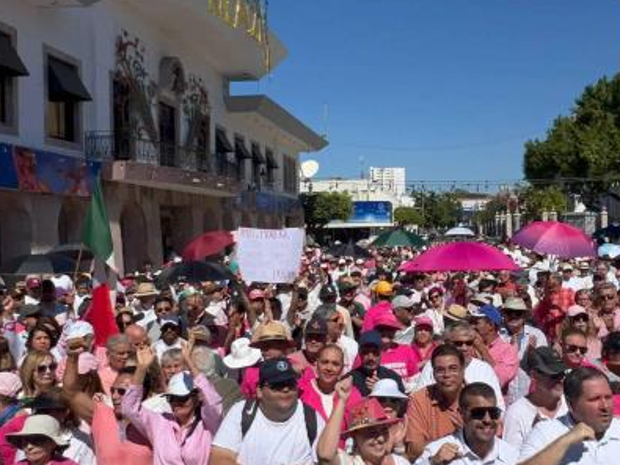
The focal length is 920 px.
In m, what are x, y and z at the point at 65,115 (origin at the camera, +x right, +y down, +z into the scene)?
(-6.15, -2.95, 23.96)

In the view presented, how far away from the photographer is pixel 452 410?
5112 mm

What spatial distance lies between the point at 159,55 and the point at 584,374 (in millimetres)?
27543

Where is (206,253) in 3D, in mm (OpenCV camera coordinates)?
(-1834, 385, 16740)

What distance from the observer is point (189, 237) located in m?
33.7

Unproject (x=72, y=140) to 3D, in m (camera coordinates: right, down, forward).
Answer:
(-5.97, -2.32, 23.98)

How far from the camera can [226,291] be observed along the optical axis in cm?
1368

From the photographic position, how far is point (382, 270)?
18762 millimetres

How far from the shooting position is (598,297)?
10.2 m

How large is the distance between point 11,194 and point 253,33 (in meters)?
16.1

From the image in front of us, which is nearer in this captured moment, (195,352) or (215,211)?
(195,352)

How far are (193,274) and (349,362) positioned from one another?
7.85 meters

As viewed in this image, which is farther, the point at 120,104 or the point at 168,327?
the point at 120,104

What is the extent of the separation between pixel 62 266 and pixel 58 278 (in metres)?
1.75

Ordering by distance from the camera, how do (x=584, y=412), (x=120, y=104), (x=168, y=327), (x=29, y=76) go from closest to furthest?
(x=584, y=412) → (x=168, y=327) → (x=29, y=76) → (x=120, y=104)

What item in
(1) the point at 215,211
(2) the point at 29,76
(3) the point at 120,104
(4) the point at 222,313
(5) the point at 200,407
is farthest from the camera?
(1) the point at 215,211

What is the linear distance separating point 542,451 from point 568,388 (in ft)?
1.94

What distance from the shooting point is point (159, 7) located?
27.4 meters

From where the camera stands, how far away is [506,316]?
898 centimetres

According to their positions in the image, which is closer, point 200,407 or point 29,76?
point 200,407

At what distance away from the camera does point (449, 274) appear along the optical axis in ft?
57.1

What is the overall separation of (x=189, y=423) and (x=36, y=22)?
61.8 ft

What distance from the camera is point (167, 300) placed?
12.5m
